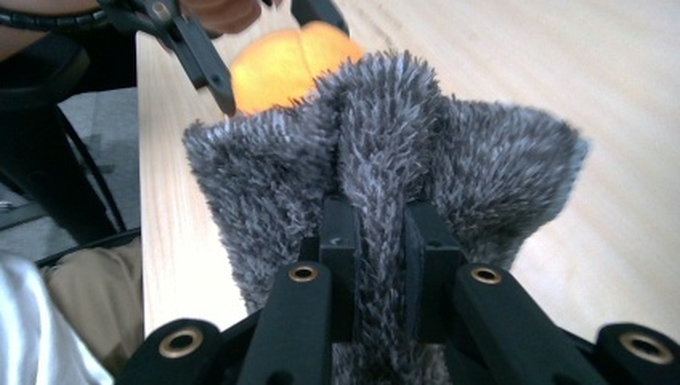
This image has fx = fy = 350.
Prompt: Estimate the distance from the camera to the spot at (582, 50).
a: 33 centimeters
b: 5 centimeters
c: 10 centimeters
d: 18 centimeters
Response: a

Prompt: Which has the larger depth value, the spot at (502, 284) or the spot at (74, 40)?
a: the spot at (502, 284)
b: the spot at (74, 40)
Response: b

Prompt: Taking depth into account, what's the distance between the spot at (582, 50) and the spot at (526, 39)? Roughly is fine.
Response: 5 centimeters

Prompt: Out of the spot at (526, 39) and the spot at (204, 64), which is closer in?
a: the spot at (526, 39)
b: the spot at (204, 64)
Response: b

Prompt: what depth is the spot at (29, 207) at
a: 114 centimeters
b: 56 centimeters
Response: a

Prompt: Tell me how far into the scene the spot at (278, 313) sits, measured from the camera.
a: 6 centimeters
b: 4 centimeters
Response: a

